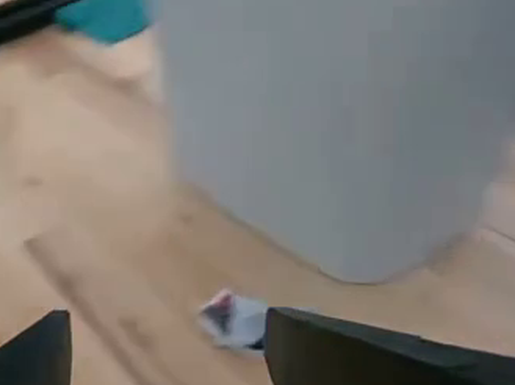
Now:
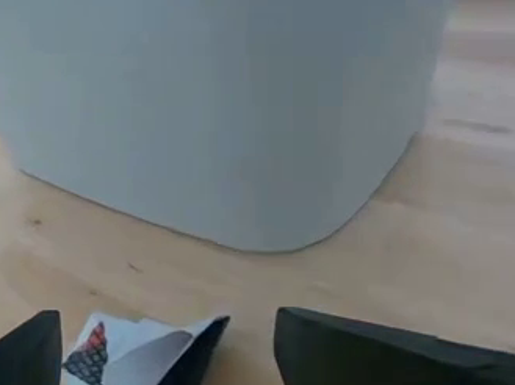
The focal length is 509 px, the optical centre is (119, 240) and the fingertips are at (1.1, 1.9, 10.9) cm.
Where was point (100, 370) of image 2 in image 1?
[226, 320]
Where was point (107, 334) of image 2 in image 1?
[232, 302]
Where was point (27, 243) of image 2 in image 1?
[176, 232]
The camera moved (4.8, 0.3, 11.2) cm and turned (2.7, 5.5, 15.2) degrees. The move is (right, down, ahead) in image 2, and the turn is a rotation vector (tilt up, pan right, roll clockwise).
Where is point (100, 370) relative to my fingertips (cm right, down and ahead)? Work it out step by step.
Match in image 1: (226, 320)
Lens distortion: small
Without the rotation = (226, 320) rotated by (-2.7, -5.5, -15.2) degrees = (197, 319)
Shift in x = 197 - 100 = 97 px
Pixels from centre = 197 - 119 = 78 px
Depth = (focal length * move right - pixels from centre * move ahead) / shift = (509 * 4.8 - 78 * 11.2) / 97 = (2443.2 - 873.6) / 97 = 1569.6 / 97 = 16.2 cm
Right of the camera = (x - centre x) * depth / focal length = (100 - 119) * 16.2 / 509 = -0.6 cm
Down from the camera = (y - centre y) * depth / focal length = (370 - 240) * 16.2 / 509 = 4.1 cm
From the fingertips = (right, down, depth) - fingertips = (-0.6, 4.1, 16.2) - (1.1, 1.9, 10.9) = (-1.7, 2.2, 5.3) cm
Between the fingers? no
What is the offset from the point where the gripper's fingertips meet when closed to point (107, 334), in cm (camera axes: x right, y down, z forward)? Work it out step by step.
Match in image 1: (232, 302)
Lens distortion: small
Without the rotation = (232, 302) rotated by (-2.7, -5.5, -15.2) degrees = (198, 300)
Shift in x = 198 - 107 = 91 px
Pixels from centre = 198 - 119 = 79 px
Depth = (focal length * move right - pixels from centre * move ahead) / shift = (509 * 4.8 - 79 * 11.2) / 91 = (2443.2 - 884.8) / 91 = 1558.4 / 91 = 17.1 cm
Right of the camera = (x - centre x) * depth / focal length = (107 - 119) * 17.1 / 509 = -0.4 cm
Down from the camera = (y - centre y) * depth / focal length = (334 - 240) * 17.1 / 509 = 3.2 cm
From the fingertips = (right, down, depth) - fingertips = (-0.4, 3.2, 17.1) - (1.1, 1.9, 10.9) = (-1.5, 1.3, 6.2) cm
Between the fingers? no
